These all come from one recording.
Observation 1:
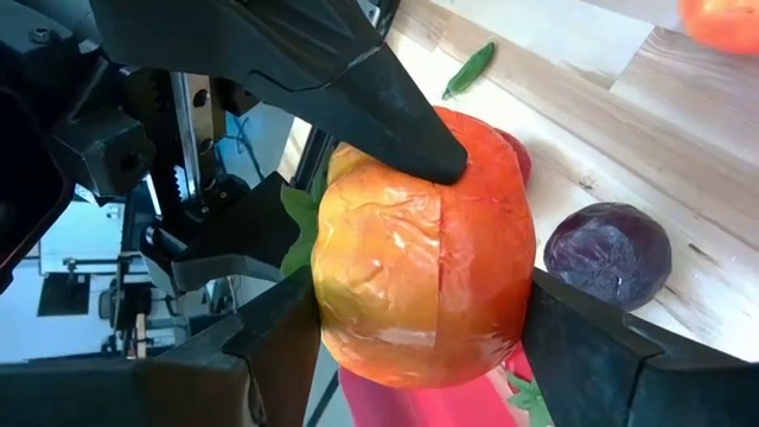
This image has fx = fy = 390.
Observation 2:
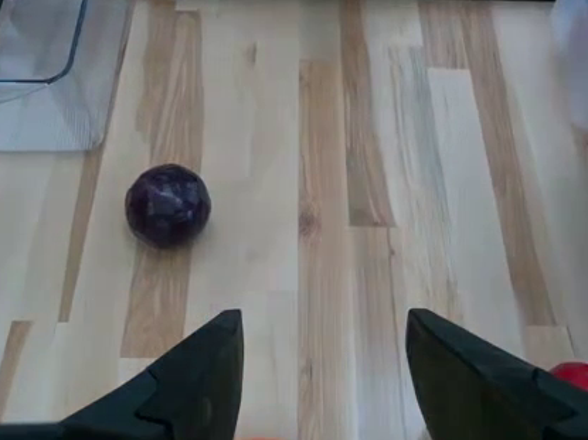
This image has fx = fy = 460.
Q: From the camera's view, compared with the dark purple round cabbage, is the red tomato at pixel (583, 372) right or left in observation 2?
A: right
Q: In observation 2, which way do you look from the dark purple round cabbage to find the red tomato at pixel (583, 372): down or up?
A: down
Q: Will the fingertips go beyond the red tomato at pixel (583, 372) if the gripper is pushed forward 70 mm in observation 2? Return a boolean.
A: False
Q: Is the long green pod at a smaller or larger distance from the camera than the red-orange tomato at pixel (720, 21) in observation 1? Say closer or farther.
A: farther
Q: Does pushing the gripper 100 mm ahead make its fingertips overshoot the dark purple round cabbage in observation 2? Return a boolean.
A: False
